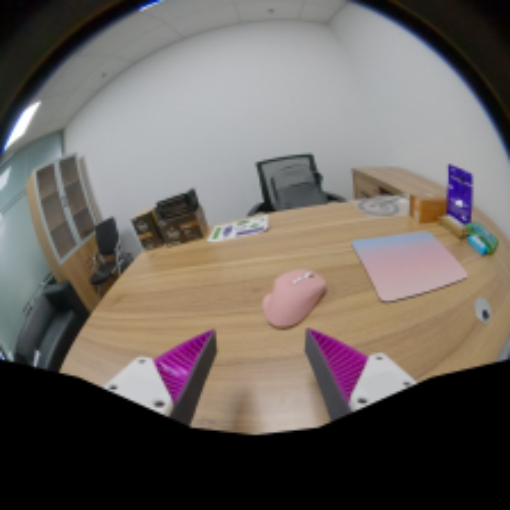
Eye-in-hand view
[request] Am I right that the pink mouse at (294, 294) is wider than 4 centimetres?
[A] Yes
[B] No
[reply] A
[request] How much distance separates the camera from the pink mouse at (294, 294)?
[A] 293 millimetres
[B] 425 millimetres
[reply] A
